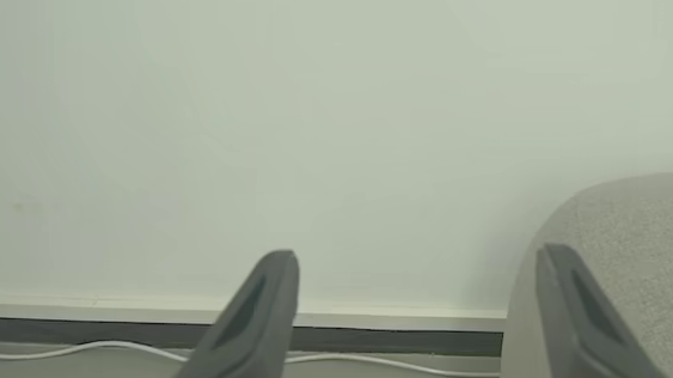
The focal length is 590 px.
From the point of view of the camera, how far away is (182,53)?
0.613 metres

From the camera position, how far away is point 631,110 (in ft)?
1.854

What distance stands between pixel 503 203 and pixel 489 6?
21.8 centimetres

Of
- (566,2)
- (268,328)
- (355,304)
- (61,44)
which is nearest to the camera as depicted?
(268,328)

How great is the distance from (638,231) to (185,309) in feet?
1.931

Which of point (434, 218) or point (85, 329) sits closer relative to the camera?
point (434, 218)

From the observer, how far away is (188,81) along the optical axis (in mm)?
629

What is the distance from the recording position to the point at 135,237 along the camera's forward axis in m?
0.748

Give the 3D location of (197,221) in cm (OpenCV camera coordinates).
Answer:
(-16.2, 3.9, 72.2)

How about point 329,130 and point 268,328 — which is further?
point 329,130

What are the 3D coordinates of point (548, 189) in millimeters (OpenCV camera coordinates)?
(230, 0, 626)

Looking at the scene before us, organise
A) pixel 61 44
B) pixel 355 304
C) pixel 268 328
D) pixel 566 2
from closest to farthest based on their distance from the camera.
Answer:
pixel 268 328 < pixel 566 2 < pixel 61 44 < pixel 355 304

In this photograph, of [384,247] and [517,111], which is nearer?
[517,111]

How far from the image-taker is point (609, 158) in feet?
1.955

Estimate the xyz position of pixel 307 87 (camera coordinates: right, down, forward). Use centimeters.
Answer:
(-2.8, -10.2, 61.0)

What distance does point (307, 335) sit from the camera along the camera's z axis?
783 millimetres

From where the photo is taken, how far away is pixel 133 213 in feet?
2.395

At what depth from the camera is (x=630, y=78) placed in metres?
0.549

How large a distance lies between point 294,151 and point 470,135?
18.9cm

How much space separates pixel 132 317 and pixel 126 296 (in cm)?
2.9

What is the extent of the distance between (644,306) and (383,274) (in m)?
0.427

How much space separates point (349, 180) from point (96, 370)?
433mm

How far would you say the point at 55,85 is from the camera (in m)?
0.656
